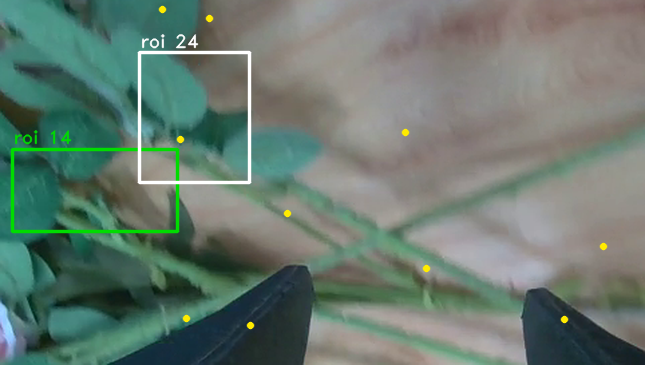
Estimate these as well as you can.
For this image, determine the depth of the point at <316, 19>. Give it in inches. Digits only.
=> 8.5
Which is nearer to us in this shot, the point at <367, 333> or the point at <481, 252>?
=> point at <481, 252>
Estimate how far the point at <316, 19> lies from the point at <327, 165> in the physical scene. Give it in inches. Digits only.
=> 2.1
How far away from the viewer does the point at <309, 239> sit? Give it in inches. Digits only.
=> 9.6
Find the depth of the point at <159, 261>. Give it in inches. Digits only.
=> 10.4
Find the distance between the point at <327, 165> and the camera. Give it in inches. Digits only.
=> 9.1
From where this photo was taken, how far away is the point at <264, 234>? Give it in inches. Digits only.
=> 10.0
